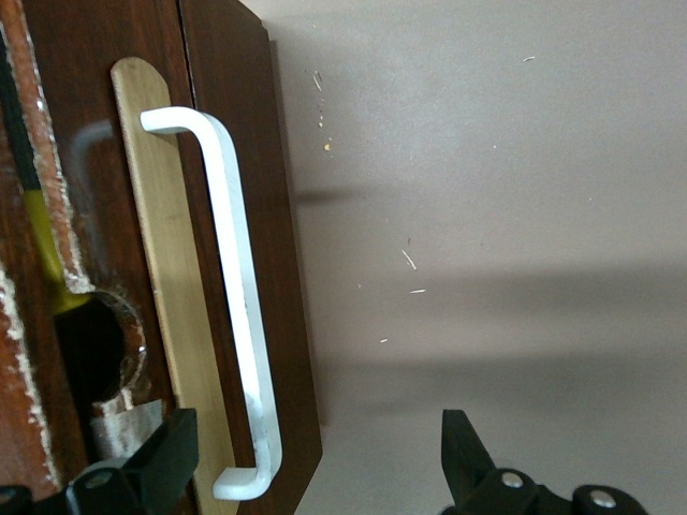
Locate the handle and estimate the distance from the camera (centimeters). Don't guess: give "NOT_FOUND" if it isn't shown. [242, 299], 16.4 cm
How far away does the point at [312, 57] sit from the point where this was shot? approx. 29.0 cm
